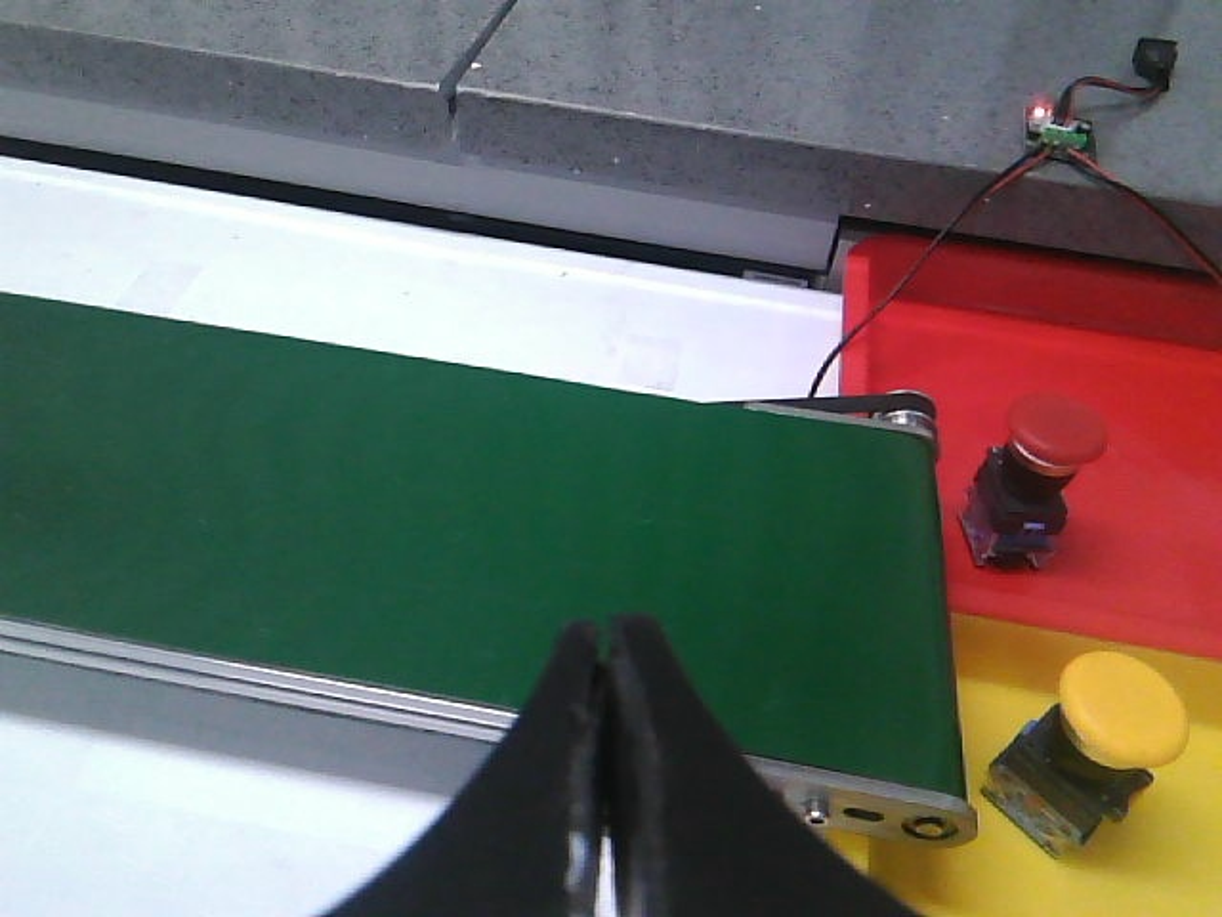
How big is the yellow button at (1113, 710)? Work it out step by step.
True span ≈ 3.7 cm
Opposite edges: (1062, 710), (1184, 710)
Span in the image = 1184 − 1062 = 122 px
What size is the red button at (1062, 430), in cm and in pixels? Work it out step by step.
True span ≈ 3.6 cm
Opposite edges: (1011, 430), (1106, 430)
Span in the image = 1106 − 1011 = 95 px
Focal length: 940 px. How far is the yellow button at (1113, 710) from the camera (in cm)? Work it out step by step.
Depth = focal length × true span ÷ span in the image = 940 × 3.7 ÷ 122 = 28.5 cm
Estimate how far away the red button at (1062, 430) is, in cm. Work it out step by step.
Depth = focal length × true span ÷ span in the image = 940 × 3.6 ÷ 95 = 35.6 cm
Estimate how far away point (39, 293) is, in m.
0.529
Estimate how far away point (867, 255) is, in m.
0.527
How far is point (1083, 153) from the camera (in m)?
0.481
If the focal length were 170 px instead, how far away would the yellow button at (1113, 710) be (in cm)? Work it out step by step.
Depth = focal length × true span ÷ span in the image = 170 × 3.7 ÷ 122 = 5.2 cm
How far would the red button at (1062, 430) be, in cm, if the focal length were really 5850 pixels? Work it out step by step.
Depth = focal length × true span ÷ span in the image = 5850 × 3.6 ÷ 95 = 221.7 cm
